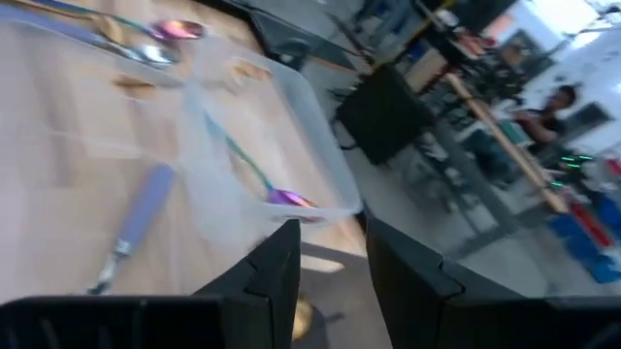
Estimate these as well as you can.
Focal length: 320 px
**Question for the scene: gripper goes 80 mm ahead in its facing direction — is the lavender handle located at [149, 200] still beyond it?
a. No
b. Yes**
b.

**Sideways move to line up with the lavender handle located at [149, 200], please.
a. right 137 mm
b. left 137 mm**
b.

